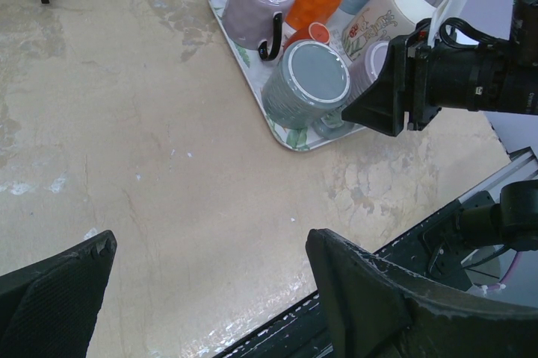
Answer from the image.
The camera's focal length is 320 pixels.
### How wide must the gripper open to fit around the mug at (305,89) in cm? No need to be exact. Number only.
9

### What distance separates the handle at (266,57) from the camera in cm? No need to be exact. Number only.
48

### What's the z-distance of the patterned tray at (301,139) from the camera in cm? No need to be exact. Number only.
48

